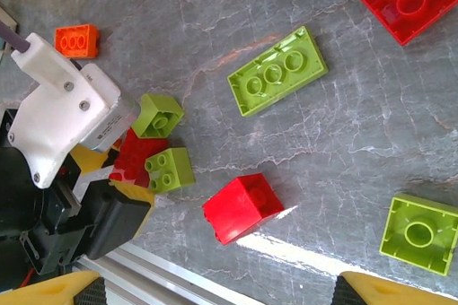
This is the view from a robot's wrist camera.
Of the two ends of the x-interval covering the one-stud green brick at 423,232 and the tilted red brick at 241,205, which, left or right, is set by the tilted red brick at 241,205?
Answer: Left
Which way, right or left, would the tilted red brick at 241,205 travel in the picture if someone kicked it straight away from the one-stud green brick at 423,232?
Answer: Left
